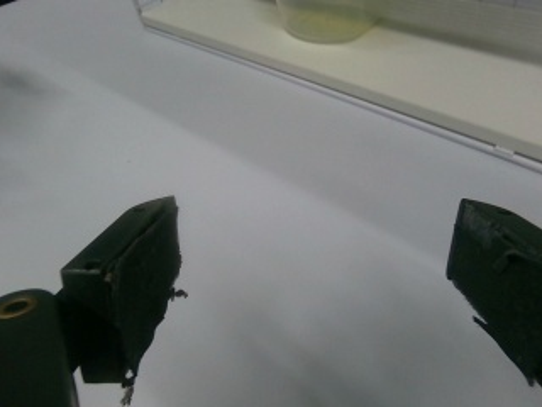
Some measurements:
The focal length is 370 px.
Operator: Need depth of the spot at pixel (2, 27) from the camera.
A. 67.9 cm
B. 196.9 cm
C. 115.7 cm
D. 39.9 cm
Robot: D
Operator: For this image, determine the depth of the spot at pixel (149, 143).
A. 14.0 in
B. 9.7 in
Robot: B
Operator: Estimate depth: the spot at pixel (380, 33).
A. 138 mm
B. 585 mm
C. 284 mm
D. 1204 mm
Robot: C
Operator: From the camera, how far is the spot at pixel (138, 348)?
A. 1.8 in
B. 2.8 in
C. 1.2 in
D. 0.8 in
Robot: B
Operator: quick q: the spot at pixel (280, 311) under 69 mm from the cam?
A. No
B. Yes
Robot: A
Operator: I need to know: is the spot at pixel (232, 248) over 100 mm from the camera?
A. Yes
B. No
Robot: A
